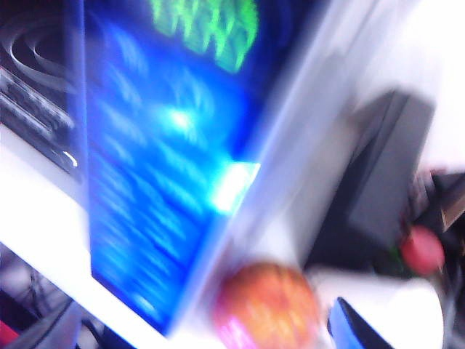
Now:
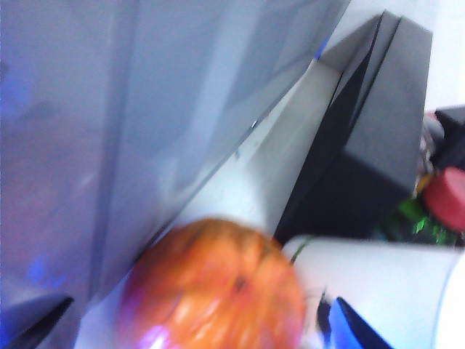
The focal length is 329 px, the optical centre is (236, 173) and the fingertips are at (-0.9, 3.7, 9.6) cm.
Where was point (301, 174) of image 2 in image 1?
[324, 224]
